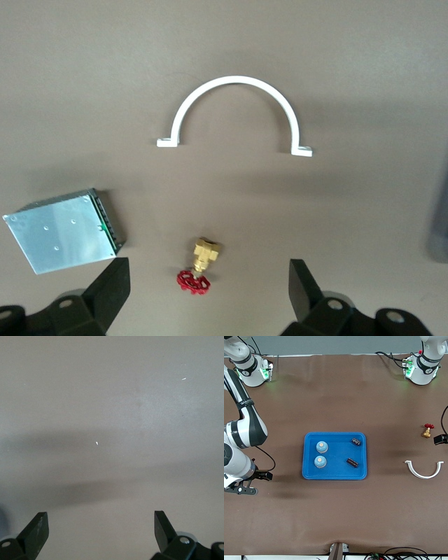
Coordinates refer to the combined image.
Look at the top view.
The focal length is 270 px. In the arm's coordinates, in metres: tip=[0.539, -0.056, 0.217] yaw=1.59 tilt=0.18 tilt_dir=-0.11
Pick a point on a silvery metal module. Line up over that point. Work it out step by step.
Silvery metal module: pixel (64, 230)
Spot straight below the gripper: (222, 173)
Gap right in the image ≈ -0.218 m
Gap up in the image ≈ -0.071 m
Image right, in the arm's axes = (cos(yaw), sin(yaw)) = (cos(1.59), sin(1.59)) = (-0.019, 1.000)
Image up, in the arm's axes = (-sin(yaw), cos(yaw)) = (-1.000, -0.019)
Move = gap right × image right + gap up × image up = -0.218 × (-0.019, 1.000) + (-0.071) × (-1.000, -0.019) = (0.075, -0.217) m
Goal = tip + move = (0.539, -0.056) + (0.075, -0.217) = (0.614, -0.273) m
Distance to move = √(0.075² + (-0.217)²) = 0.230 m
Lined up to begin with (within 0.02 m)? 0.230 ≥ 0.02, so no
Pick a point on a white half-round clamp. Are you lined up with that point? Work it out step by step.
White half-round clamp: pixel (236, 80)
Spot straight below the gripper: (222, 173)
Gap right in the image ≈ 0.020 m
Gap up in the image ≈ 0.123 m
Image right, in the arm's axes = (cos(yaw), sin(yaw)) = (cos(1.59), sin(1.59)) = (-0.019, 1.000)
Image up, in the arm's axes = (-sin(yaw), cos(yaw)) = (-1.000, -0.019)
Move = gap right × image right + gap up × image up = 0.020 × (-0.019, 1.000) + 0.123 × (-1.000, -0.019) = (-0.123, 0.018) m
Goal = tip + move = (0.539, -0.056) + (-0.123, 0.018) = (0.416, -0.038) m
Distance to move = √((-0.123)² + 0.018²) = 0.124 m
Lined up (within 0.02 m)? 0.124 ≥ 0.02, so no
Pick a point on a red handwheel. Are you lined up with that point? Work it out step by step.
Red handwheel: pixel (193, 283)
Spot straight below the gripper: (222, 173)
Gap right in the image ≈ -0.045 m
Gap up in the image ≈ -0.160 m
Image right, in the arm's axes = (cos(yaw), sin(yaw)) = (cos(1.59), sin(1.59)) = (-0.019, 1.000)
Image up, in the arm's axes = (-sin(yaw), cos(yaw)) = (-1.000, -0.019)
Move = gap right × image right + gap up × image up = -0.045 × (-0.019, 1.000) + (-0.160) × (-1.000, -0.019) = (0.161, -0.042) m
Goal = tip + move = (0.539, -0.056) + (0.161, -0.042) = (0.700, -0.098) m
Distance to move = √(0.161² + (-0.042)²) = 0.166 m
Lined up (within 0.02 m)? 0.166 ≥ 0.02, so no
